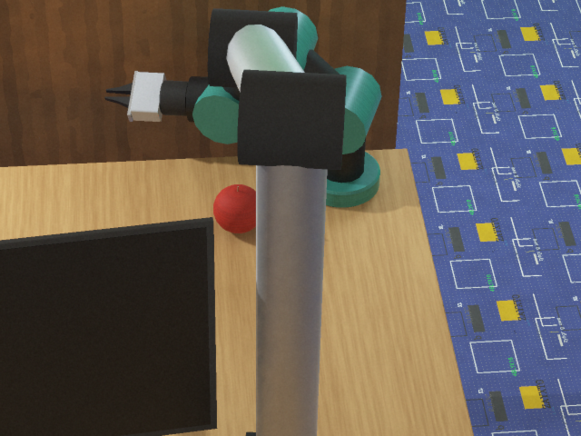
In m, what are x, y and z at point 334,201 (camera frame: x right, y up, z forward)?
(0.074, 0.028, 2.859)

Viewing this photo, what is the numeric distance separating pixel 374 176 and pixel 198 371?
76.3 centimetres

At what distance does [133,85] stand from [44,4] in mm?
208

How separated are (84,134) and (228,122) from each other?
0.372 metres

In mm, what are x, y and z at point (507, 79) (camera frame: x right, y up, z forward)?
(586, 374, 4601)

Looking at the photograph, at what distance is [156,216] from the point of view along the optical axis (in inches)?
112.09

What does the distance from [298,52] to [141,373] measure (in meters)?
0.730

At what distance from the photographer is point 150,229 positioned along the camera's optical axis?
2.042 metres

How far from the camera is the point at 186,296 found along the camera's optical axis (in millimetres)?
2125

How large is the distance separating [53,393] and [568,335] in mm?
1919

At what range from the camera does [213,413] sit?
227.7 cm

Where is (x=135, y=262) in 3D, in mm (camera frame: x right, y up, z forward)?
(-189, -55, 2073)

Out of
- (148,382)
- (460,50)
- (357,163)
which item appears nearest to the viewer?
(148,382)

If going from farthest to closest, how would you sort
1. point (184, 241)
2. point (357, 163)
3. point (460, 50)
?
1. point (460, 50)
2. point (357, 163)
3. point (184, 241)

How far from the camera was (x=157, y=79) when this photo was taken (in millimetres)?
2919

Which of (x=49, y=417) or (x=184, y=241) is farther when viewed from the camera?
(x=49, y=417)

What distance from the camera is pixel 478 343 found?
3.843 metres

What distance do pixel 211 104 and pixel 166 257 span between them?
811 millimetres

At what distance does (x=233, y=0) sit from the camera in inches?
116.38

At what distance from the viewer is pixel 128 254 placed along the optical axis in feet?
6.765

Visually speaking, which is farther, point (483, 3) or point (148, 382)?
point (483, 3)

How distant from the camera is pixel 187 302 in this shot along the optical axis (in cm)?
213.3

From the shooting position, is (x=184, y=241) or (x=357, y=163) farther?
(x=357, y=163)
